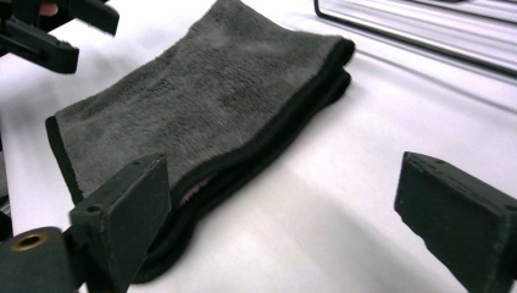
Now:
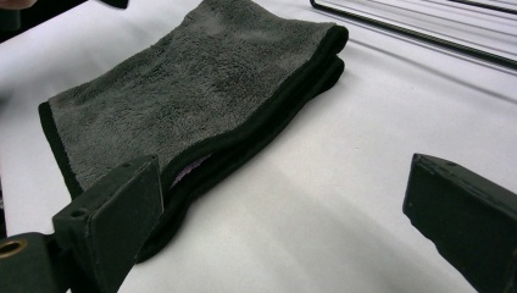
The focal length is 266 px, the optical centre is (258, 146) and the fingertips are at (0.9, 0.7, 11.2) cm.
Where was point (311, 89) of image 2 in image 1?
[318, 104]
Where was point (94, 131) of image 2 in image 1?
[100, 147]
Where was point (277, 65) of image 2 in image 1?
[283, 79]
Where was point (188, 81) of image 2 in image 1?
[194, 95]
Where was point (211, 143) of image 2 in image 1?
[218, 161]
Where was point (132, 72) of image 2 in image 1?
[137, 85]
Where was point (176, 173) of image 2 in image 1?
[182, 193]
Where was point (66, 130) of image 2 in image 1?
[73, 145]
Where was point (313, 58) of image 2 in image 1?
[320, 73]
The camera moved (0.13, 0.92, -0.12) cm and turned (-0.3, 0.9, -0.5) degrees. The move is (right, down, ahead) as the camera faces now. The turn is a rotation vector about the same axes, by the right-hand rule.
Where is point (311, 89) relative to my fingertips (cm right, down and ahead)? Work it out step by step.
Match in image 1: (318, 104)
Lens distortion: small
Corrected for the turn = (318, 104) rotated by (0.3, -0.9, 0.5) degrees = (314, 103)
Parallax in y = 103 − 89 = 14 px
Pixels from centre = 103 − 146 = -43 px
Depth = (focal length × move down − pixels from centre × move ahead) ÷ parallax = (266 × 0.92 − (-43) × (-0.12)) ÷ 14 = (244.72 − 5.16) ÷ 14 = 239.56 ÷ 14 = 17.1 cm
Right of the camera = (x − centre x) × depth ÷ focal length = (311 − 258) × 17.1 ÷ 266 = 3.4 cm
Down from the camera = (y − centre y) × depth ÷ focal length = (89 − 146) × 17.1 ÷ 266 = -3.7 cm
From the fingertips = (right, down, depth) − fingertips = (3.4, -3.7, 17.1) − (0.9, 0.7, 11.2) = (2.5, -4.4, 5.9) cm
Between the fingers? no
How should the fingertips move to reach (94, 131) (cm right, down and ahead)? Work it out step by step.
Match in image 1: (100, 147)
Lens distortion: small, but there's too little parallax to triangulate reliably
Depth by eye ≈ 18.6 cm
Right of the camera = (x − centre x) × depth ÷ focal length = (94 − 258) × 18.6 ÷ 266 = -11.5 cm
Down from the camera = (y − centre y) × depth ÷ focal length = (131 − 146) × 18.6 ÷ 266 = -1.0 cm
From the fingertips = (right, down, depth) − fingertips = (-11.5, -1.0, 18.6) − (0.9, 0.7, 11.2) = (-12.4, -1.7, 7.4) cm
Between the fingers? no
